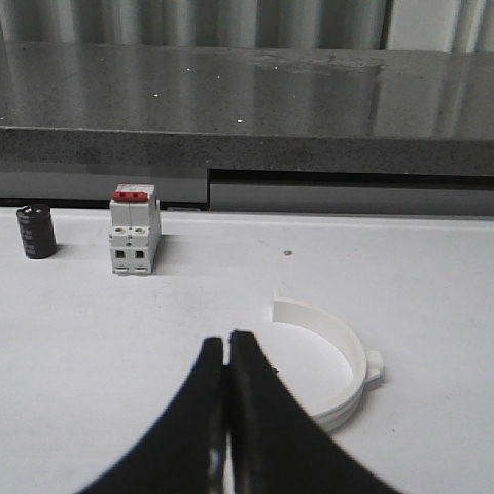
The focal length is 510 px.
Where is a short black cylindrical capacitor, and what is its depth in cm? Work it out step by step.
Location: (36, 226)
Endpoints: (32, 204), (41, 259)
Size in pixels = sqrt((41 - 32)^2 + (259 - 204)^2) = 56 px
True size ≈ 5.3 cm
Distance from the camera = focal length * true size / size in pixels = 510 * 5.3 / 56 = 48.3 cm
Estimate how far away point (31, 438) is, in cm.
30.9
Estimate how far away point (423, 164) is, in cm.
54.1
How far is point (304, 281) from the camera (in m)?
0.464
